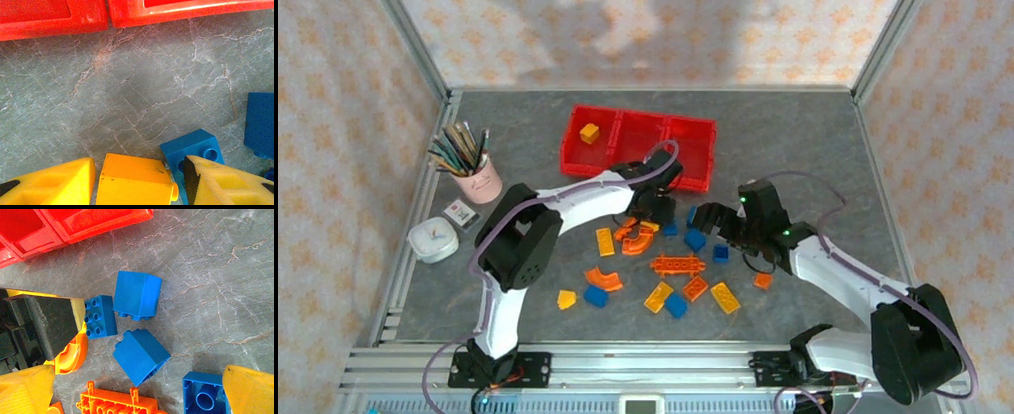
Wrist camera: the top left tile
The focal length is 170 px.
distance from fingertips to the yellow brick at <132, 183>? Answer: ~0.4 in.
